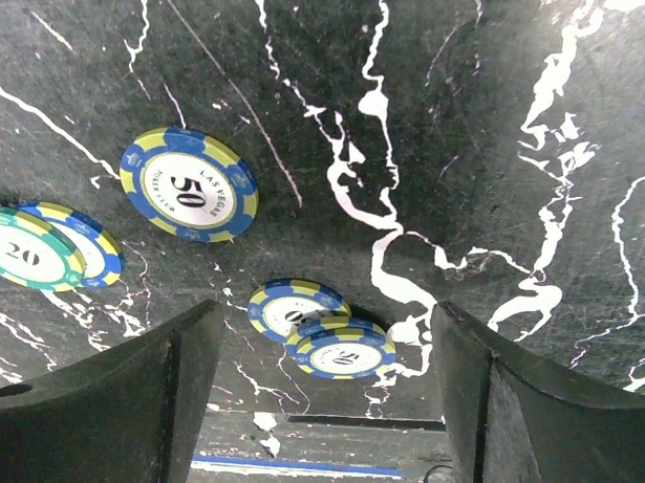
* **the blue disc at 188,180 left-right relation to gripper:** left
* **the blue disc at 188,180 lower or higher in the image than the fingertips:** higher
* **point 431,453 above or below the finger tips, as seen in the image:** below
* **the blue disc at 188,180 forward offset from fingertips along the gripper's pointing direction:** 17 mm
